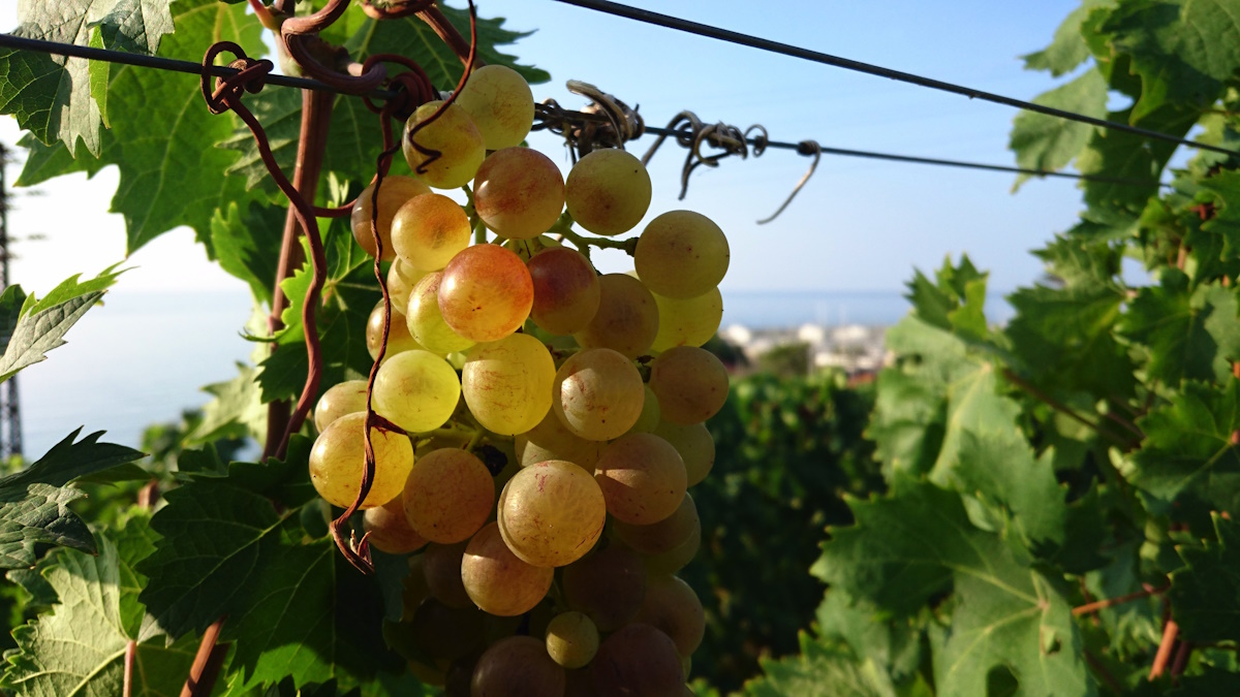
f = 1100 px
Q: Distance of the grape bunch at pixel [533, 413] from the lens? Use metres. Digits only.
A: 0.200
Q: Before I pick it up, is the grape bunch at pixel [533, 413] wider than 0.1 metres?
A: No.
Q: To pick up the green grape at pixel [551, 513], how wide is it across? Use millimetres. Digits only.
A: 18
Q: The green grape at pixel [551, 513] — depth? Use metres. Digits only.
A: 0.187
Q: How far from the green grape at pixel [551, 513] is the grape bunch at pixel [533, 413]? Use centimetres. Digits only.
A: 2.1
